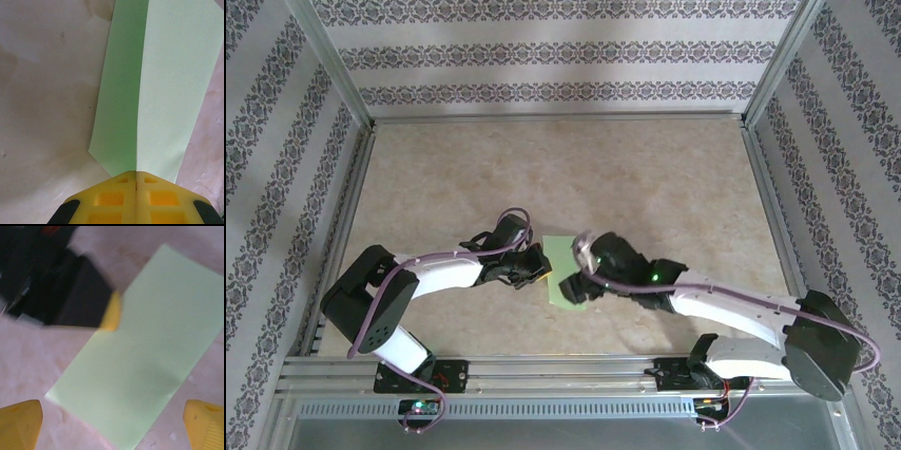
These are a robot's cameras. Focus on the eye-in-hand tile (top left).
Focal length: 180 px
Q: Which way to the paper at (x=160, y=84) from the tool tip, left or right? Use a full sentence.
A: Measured against the claw, the paper at (x=160, y=84) lies right.
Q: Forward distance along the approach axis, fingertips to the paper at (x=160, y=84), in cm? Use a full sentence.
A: The gripper's remaining advance to be level with the paper at (x=160, y=84) is 3.8 cm.
